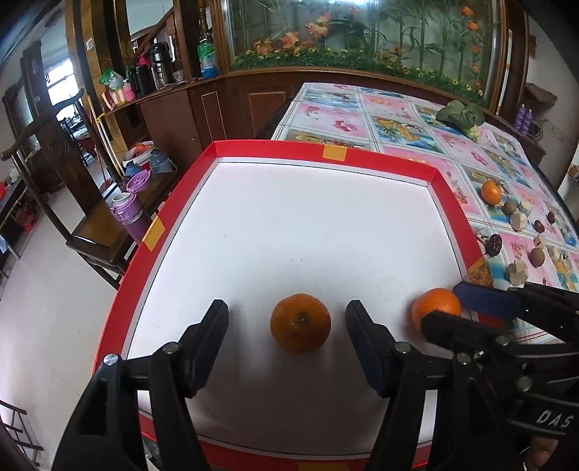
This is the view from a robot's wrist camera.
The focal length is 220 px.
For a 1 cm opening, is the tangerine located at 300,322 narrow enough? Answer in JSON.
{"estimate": false}
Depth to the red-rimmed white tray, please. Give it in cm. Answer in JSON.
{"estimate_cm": 18.0}
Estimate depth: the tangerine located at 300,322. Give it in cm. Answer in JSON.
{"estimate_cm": 10.3}
